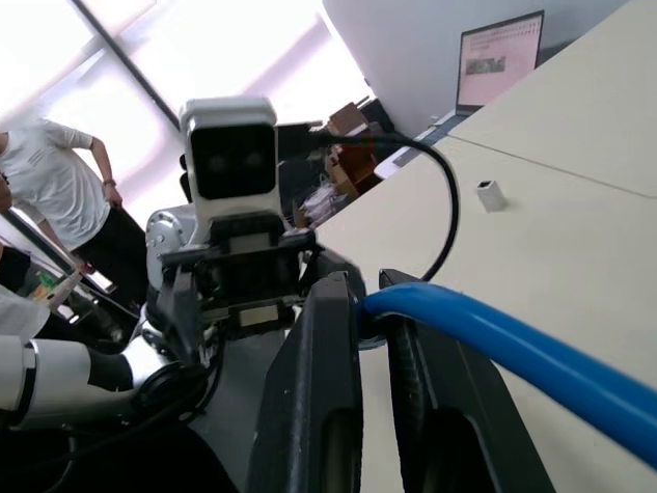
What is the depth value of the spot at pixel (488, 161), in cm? I'd estimate 56.4 cm.
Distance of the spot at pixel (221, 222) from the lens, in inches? 8.0 in.
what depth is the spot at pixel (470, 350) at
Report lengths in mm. That's 68 mm.
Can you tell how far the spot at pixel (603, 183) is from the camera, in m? Looks like 0.393 m.
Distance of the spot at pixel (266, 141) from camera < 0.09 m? No
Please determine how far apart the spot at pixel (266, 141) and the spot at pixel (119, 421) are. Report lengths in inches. About 11.5 in apart.
